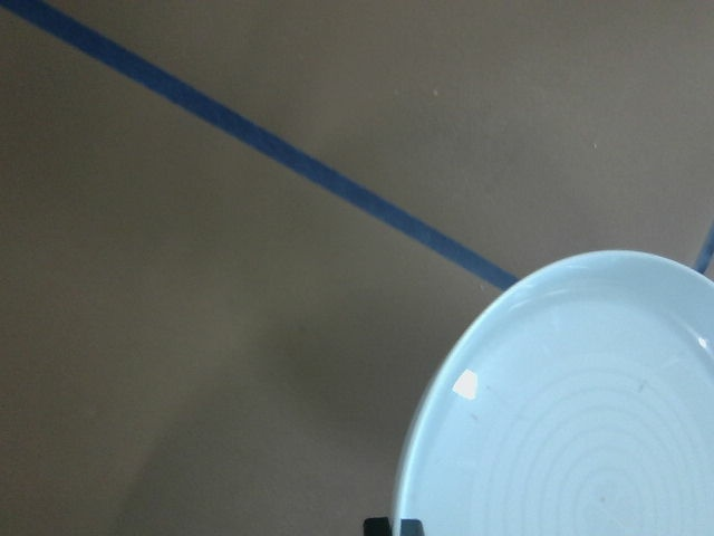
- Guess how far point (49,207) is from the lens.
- 206 mm
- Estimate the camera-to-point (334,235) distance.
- 242 mm
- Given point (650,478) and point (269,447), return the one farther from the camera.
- point (269,447)
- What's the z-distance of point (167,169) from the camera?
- 218 mm
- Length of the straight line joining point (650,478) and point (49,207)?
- 256 mm
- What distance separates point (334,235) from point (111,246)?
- 95 mm
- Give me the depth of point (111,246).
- 213 mm
